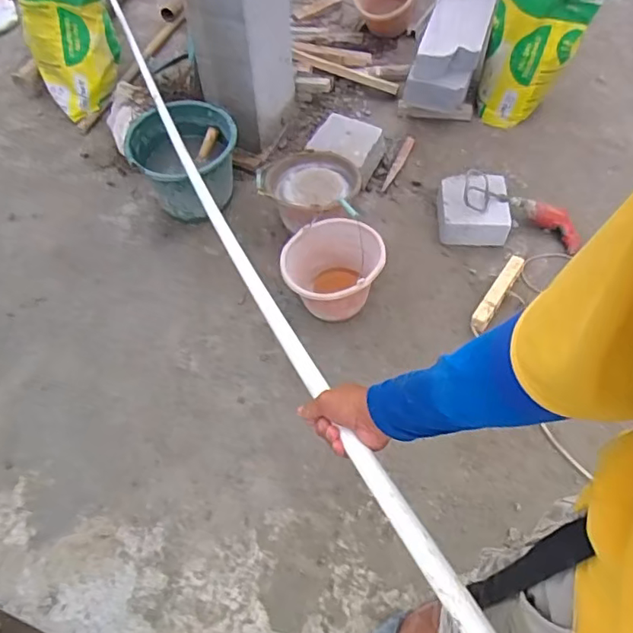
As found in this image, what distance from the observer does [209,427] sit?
1.444m

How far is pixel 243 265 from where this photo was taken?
100.0cm

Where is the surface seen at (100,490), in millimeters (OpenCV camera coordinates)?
(-543, 436, 1381)

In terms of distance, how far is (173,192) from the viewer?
1.677m

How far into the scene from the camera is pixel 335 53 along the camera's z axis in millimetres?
2190

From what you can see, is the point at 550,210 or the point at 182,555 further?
the point at 550,210

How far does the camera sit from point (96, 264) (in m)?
1.763

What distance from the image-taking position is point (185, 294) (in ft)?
5.413

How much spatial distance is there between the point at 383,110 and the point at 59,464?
63.75 inches

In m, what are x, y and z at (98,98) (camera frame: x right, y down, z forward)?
(-0.842, -0.842, 2.126)

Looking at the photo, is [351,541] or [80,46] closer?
[351,541]

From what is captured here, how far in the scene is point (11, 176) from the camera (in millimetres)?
1991

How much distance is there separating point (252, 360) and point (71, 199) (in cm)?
93.8

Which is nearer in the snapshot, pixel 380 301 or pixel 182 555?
pixel 182 555

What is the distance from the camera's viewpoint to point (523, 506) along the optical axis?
1326 mm

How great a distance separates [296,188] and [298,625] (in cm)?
117.4

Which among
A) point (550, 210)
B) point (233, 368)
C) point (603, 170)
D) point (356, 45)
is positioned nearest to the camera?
point (233, 368)

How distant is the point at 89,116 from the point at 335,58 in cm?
98.0

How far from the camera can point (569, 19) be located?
5.781ft

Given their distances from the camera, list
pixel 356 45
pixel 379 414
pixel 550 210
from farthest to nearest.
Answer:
pixel 356 45, pixel 550 210, pixel 379 414

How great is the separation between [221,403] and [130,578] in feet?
1.506

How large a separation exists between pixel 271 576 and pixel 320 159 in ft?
3.897

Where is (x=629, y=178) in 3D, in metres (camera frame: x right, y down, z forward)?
(1.050, -0.463, 1.845)
